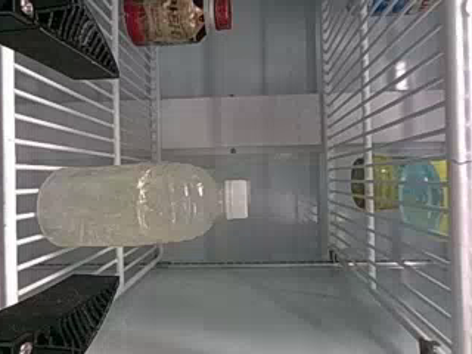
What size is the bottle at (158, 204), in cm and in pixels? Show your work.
Physical size ≈ 14.9 cm
Endpoints: (38, 207), (246, 202)
Size in the image = sqrt((246 - 38)^2 + (207 - 202)^2) = 208 px
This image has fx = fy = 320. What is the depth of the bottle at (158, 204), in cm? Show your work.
Distance from the camera = focal length * physical size / size in the image = 320 * 14.9 / 208 = 22.9 cm
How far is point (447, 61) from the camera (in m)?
0.19
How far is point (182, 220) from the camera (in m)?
0.23
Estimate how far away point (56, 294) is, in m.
0.15
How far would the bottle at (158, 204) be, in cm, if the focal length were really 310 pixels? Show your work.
Distance from the camera = focal length * physical size / size in the image = 310 * 14.9 / 208 = 22.2 cm
